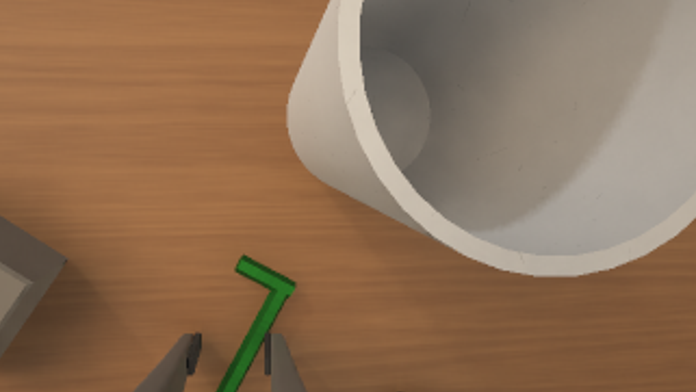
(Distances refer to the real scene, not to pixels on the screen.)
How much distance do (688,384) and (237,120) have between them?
0.179m

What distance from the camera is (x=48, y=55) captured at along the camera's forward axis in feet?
0.479

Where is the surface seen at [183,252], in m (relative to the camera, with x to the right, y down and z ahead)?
(-0.050, 0.017, 0.159)

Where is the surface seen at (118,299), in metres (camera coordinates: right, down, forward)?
(-0.068, 0.031, 0.154)

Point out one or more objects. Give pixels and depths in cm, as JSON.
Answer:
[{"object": "hex key", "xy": [254, 334], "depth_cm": 16.1}, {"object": "cup", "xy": [538, 46], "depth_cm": 13.1}]

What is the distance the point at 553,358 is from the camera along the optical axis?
0.196m

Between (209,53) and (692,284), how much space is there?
18.0 centimetres

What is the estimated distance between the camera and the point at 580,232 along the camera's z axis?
97 mm

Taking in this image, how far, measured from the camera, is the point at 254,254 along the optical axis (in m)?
0.165

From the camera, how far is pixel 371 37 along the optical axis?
6.38 inches

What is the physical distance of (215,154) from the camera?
161mm

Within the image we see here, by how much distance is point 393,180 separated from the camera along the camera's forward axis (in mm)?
79

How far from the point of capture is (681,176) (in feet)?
0.317
